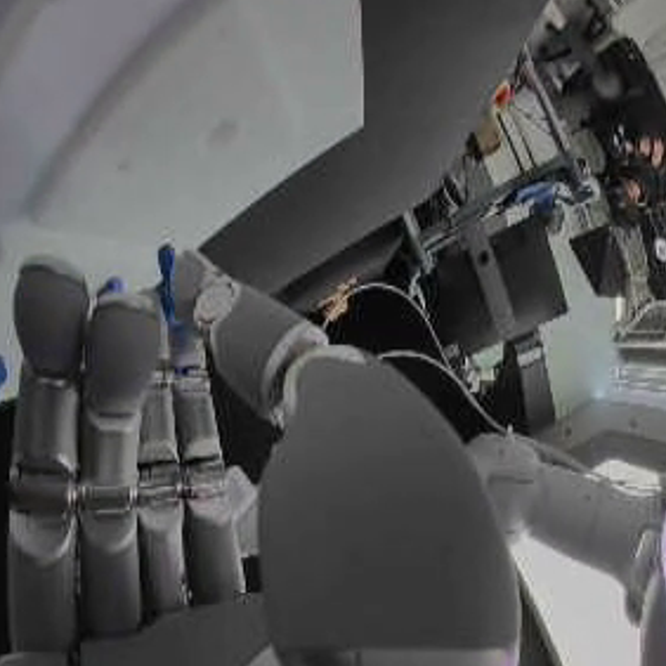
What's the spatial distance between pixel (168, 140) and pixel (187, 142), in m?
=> 0.011 m.
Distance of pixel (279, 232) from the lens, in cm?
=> 36.6 cm.
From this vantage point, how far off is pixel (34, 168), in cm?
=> 8.1 cm.
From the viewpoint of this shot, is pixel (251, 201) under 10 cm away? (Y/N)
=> N.
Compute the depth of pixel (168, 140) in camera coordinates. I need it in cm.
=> 12.6 cm.
